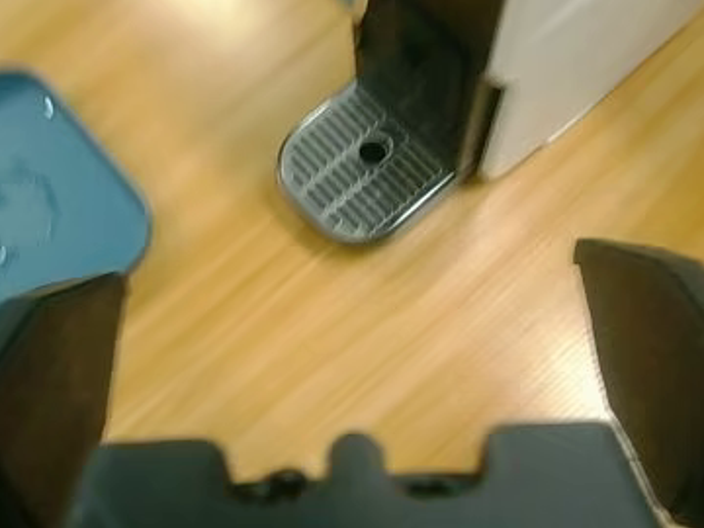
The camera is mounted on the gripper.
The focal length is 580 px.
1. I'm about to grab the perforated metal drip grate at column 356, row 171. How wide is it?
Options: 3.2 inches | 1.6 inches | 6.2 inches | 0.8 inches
3.2 inches
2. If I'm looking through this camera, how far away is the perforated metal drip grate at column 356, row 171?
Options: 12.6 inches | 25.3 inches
12.6 inches
